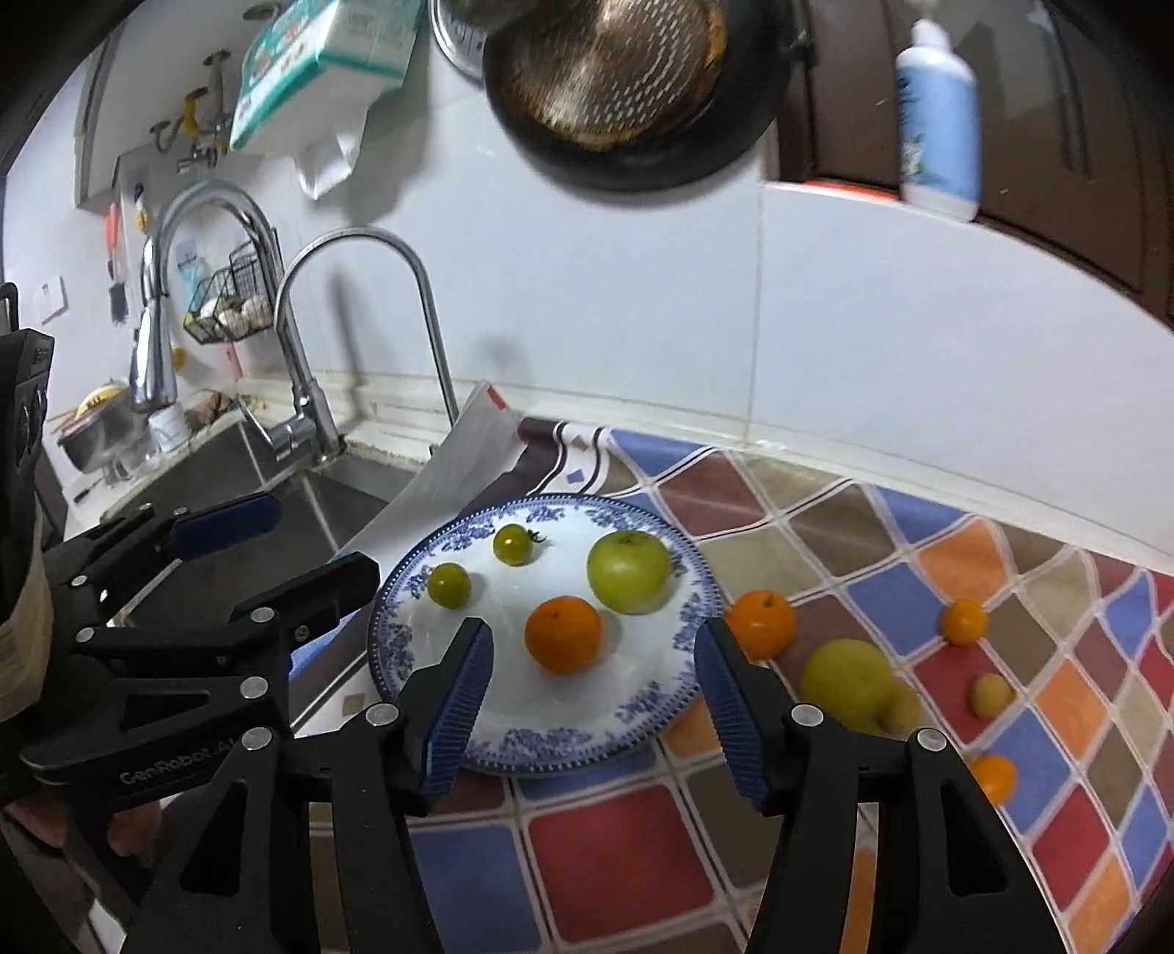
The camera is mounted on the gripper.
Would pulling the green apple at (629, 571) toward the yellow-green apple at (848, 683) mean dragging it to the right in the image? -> yes
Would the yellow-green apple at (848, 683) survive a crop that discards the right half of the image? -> no
